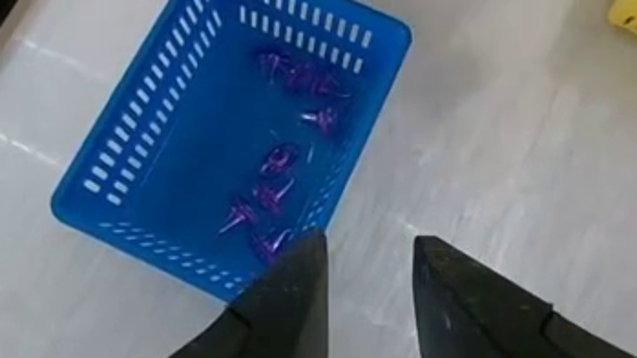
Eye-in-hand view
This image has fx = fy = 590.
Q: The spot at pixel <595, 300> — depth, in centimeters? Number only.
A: 31.5
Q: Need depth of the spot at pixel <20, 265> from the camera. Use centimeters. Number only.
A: 30.9
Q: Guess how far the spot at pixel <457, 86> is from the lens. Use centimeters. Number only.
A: 33.8
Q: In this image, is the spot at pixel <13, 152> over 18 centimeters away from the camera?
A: Yep.
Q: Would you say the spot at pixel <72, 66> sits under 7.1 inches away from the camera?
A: Nope.
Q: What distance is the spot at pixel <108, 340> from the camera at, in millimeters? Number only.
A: 302
